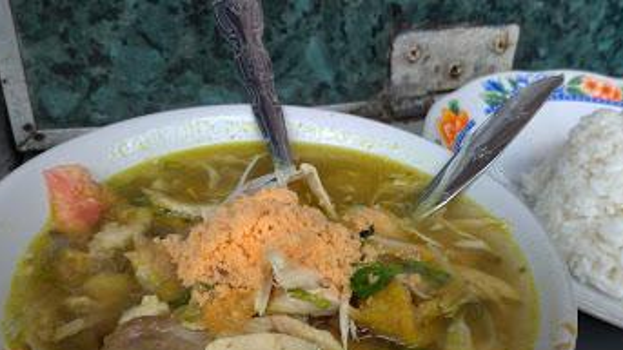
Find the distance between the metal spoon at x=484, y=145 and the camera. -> 40.7 centimetres
